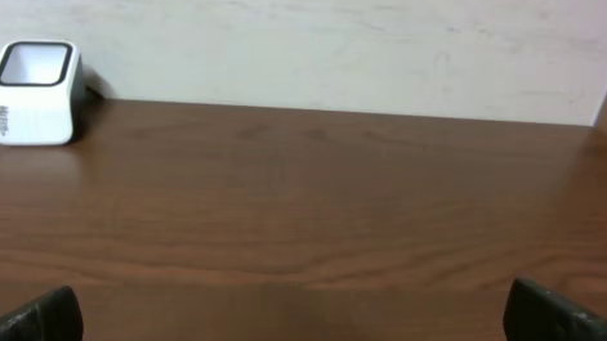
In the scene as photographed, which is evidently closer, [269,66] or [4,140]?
[4,140]

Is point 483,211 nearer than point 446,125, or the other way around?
point 483,211

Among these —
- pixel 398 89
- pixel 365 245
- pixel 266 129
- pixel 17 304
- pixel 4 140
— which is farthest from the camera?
pixel 398 89

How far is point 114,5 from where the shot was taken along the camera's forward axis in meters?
0.526

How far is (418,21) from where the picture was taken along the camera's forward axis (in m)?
0.576

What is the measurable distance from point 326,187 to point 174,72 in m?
0.289

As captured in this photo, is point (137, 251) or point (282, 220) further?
point (282, 220)

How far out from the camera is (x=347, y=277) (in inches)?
13.20

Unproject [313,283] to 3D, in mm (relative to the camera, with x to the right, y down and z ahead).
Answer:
(8, 88, 326)

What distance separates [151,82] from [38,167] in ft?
0.691

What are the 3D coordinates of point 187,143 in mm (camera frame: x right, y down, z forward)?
(-140, -33, 499)

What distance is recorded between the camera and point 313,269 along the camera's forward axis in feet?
1.111

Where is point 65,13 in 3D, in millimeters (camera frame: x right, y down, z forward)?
(-309, -204, 524)

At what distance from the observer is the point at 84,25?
1.751 ft

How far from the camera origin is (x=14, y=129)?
0.440 metres

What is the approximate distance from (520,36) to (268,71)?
1.177 feet

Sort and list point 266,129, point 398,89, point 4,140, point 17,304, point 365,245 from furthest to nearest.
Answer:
point 398,89 → point 266,129 → point 4,140 → point 365,245 → point 17,304

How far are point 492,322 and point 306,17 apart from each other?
0.424 m

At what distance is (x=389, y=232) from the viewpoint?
39.1cm

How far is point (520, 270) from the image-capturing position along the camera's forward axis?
0.364m

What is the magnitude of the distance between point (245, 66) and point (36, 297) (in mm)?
396

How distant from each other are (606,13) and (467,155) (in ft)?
0.971

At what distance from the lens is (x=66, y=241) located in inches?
13.19
